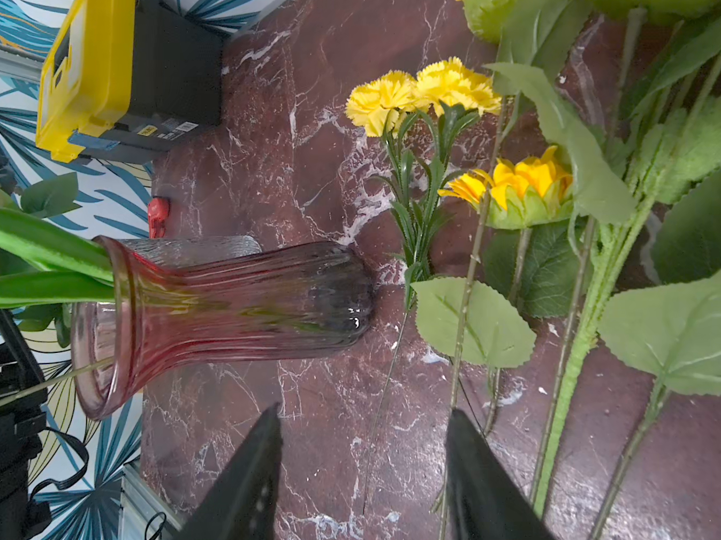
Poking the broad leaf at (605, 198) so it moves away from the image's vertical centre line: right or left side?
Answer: left
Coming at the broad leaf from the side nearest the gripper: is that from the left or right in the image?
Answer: left
